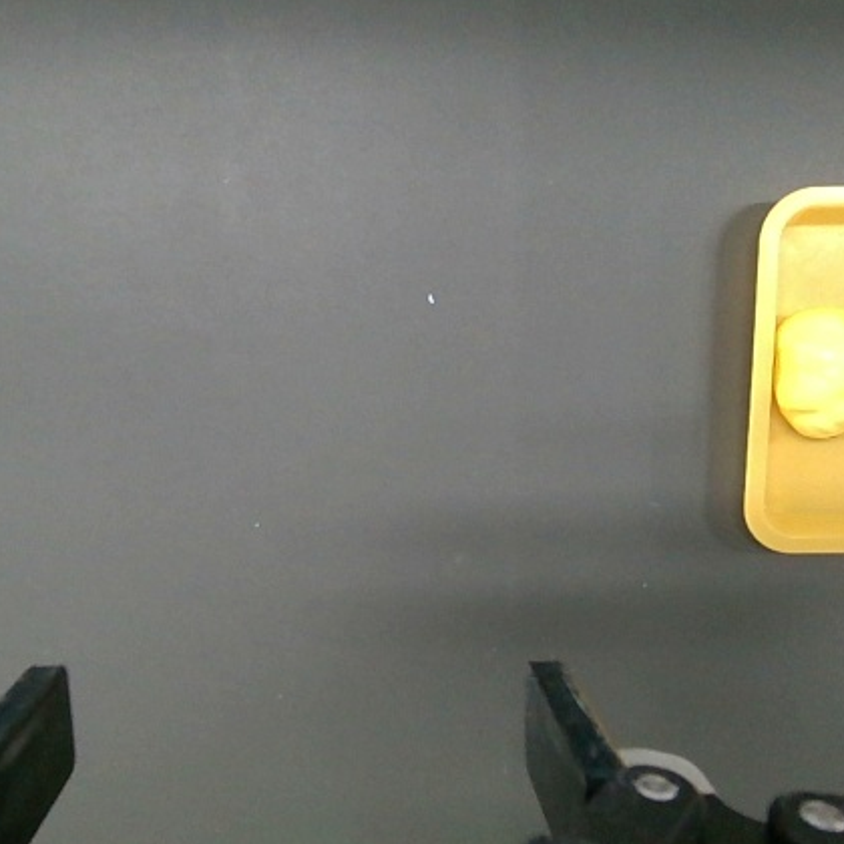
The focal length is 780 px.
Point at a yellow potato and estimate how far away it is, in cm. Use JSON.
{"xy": [828, 352], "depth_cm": 52.9}
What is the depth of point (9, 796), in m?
0.123
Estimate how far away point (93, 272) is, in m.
0.590
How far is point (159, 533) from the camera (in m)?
0.618
